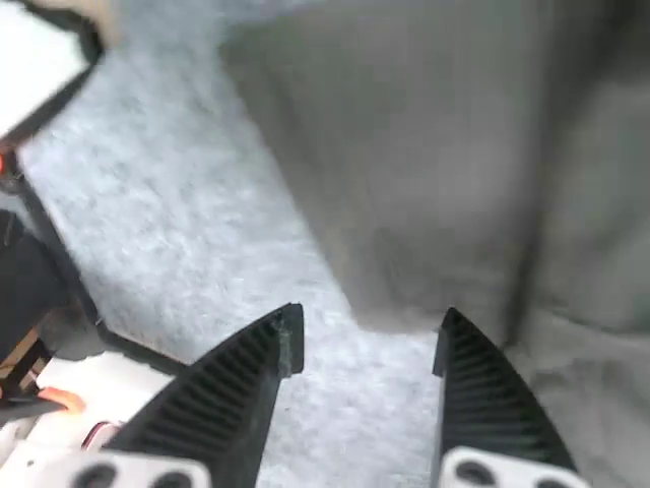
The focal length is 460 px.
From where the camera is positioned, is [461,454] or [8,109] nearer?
[461,454]

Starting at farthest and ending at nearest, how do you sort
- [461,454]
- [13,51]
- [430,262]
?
[430,262], [13,51], [461,454]

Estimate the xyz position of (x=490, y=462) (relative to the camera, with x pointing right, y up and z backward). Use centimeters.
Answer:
(2.5, -3.5, -7.4)

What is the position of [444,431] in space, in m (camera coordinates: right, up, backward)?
(0.020, -0.034, -0.084)

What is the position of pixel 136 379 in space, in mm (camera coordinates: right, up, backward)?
(-100, -68, -232)

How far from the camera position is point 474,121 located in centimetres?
13.2

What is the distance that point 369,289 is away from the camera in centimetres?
18.0

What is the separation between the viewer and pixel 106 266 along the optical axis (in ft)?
0.64

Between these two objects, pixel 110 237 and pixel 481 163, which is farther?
pixel 110 237

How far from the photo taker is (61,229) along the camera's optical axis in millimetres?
186

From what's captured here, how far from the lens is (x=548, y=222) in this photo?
148mm

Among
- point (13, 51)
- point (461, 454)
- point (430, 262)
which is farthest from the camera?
point (430, 262)

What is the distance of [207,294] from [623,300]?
0.16 m

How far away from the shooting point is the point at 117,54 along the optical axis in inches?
5.37

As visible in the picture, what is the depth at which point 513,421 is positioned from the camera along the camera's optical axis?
0.285 ft

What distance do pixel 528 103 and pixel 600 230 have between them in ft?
0.17

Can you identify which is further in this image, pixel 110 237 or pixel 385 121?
pixel 110 237

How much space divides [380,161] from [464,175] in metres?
0.03

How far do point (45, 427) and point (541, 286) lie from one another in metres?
0.25

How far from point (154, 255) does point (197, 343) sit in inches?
2.16

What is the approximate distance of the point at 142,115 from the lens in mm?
148

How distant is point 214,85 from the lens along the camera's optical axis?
0.14 metres

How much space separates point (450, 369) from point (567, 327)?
96 mm
